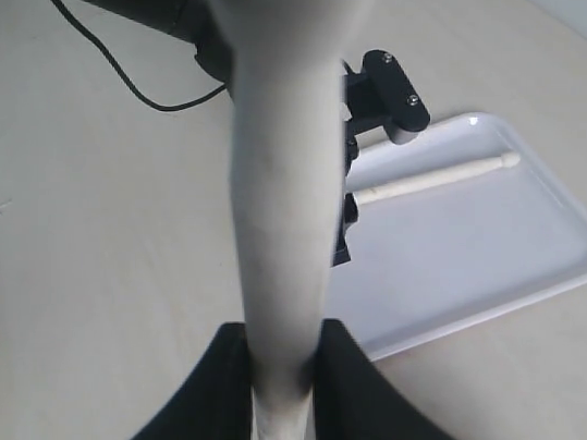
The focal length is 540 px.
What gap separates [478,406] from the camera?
0.380m

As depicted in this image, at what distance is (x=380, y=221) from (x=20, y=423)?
335mm

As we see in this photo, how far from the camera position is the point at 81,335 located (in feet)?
1.493

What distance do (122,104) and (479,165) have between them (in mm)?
399

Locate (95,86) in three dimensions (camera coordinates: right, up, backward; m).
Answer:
(-0.242, 0.163, -0.648)

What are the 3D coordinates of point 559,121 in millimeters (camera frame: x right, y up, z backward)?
(247, 92, -513)

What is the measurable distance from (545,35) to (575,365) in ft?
1.189

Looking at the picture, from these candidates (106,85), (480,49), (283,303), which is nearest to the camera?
(283,303)

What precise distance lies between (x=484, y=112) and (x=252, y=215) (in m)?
0.498

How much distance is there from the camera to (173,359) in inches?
16.95

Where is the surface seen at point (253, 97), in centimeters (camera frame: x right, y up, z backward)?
(-0.5, 1.6, -7.0)

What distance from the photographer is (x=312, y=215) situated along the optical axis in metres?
0.081

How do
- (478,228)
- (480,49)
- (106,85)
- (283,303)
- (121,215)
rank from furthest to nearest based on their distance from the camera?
(106,85) > (480,49) > (121,215) > (478,228) > (283,303)

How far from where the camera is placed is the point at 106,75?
65.8 cm

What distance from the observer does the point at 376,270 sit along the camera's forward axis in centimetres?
44.7

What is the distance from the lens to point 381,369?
0.403 m

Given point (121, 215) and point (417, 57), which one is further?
point (417, 57)

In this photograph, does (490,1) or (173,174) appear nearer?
(173,174)

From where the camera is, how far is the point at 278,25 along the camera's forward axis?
0.063m

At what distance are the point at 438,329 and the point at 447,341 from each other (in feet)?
0.038

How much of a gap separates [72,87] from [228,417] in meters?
0.658

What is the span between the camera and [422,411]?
0.383 metres

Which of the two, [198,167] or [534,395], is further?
[198,167]
